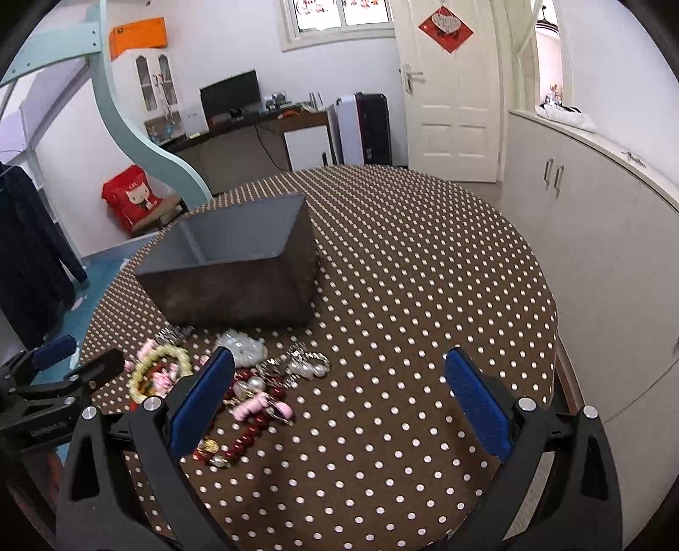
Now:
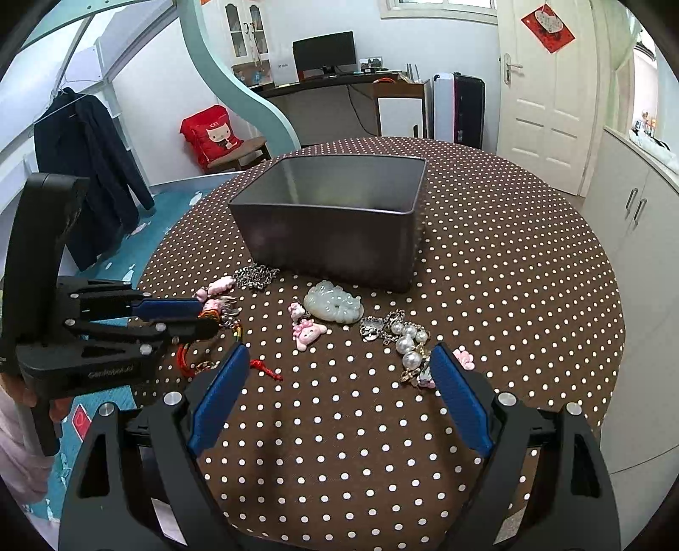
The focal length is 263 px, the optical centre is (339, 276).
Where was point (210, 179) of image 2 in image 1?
[134, 243]
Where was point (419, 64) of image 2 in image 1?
[322, 91]
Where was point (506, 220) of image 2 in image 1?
[404, 229]
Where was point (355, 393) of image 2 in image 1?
[273, 429]
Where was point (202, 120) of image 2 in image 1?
[121, 183]
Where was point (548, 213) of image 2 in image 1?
[449, 210]
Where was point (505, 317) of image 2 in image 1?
[409, 325]
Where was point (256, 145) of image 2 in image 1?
[175, 201]
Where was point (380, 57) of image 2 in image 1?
[283, 92]
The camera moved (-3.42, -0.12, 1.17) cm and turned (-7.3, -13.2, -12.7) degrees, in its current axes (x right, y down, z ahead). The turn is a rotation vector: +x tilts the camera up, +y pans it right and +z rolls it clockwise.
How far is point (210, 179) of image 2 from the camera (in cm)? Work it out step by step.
In image 1: (134, 243)
Lens distortion: too large to triangulate
Depth ≈ 104.3 cm
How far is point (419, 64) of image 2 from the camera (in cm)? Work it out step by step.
In image 1: (322, 91)
Lens distortion: too large to triangulate
Depth ≈ 142.0 cm
